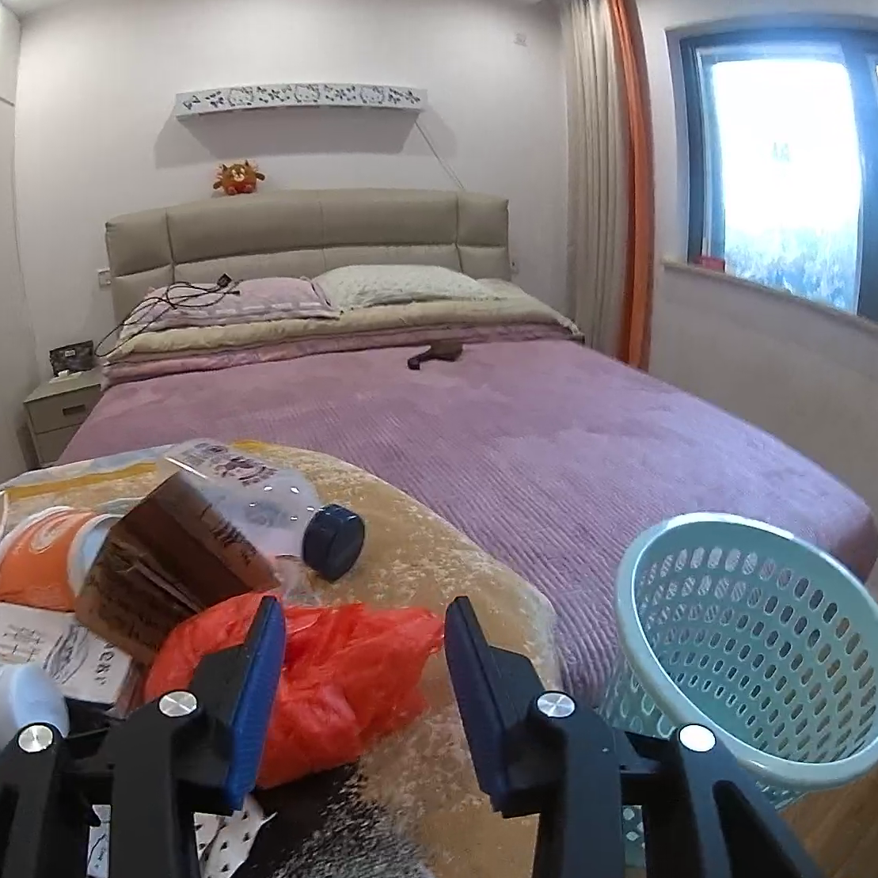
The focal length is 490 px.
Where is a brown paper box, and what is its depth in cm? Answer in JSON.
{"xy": [180, 567], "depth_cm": 19.9}
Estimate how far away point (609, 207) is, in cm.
188.6
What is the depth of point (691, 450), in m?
0.886
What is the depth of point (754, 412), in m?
1.504
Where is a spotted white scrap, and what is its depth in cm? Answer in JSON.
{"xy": [226, 851], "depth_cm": 13.3}
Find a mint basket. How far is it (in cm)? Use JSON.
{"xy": [758, 647], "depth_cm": 31.1}
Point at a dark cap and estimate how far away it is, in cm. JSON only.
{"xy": [329, 536], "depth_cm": 26.8}
